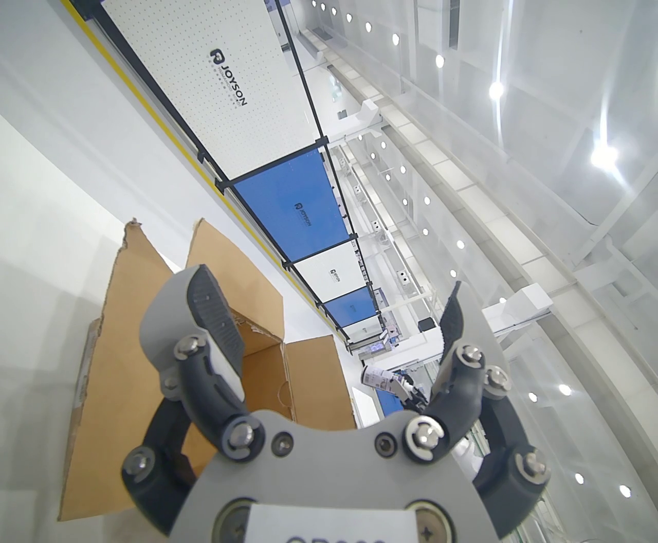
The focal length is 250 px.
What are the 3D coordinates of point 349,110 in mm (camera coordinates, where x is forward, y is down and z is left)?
(7266, -4867, -423)

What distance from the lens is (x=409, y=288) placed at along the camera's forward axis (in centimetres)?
687.3

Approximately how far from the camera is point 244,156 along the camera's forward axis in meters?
2.282

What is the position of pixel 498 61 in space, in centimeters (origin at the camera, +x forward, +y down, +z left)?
(363.3, -336.3, -260.6)

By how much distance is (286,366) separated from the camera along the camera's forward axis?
20.96 inches

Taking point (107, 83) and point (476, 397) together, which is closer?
point (476, 397)

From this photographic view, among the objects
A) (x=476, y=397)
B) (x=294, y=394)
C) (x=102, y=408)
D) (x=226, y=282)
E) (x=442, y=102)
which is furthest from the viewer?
(x=442, y=102)

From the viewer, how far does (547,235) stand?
4313 millimetres

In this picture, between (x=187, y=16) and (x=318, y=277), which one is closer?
(x=187, y=16)

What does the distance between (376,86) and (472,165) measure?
13.013ft

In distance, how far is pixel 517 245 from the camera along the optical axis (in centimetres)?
461.9

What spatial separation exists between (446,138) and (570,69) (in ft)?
9.439

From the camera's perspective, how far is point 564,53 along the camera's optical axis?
2815mm

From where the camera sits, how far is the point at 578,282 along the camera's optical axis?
4.102 meters

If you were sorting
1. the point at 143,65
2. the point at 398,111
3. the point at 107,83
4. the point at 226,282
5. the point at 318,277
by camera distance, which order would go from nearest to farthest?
1. the point at 226,282
2. the point at 107,83
3. the point at 143,65
4. the point at 318,277
5. the point at 398,111

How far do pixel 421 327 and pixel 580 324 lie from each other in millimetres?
3151

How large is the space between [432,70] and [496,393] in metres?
6.990

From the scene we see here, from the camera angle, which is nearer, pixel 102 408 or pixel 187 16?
pixel 102 408

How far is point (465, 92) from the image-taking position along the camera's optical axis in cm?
462.5

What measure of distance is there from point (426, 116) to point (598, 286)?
5.060m

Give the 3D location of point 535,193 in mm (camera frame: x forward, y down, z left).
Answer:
(4198, -1400, -3566)

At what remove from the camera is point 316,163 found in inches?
99.05

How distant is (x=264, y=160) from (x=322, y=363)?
2.324 meters
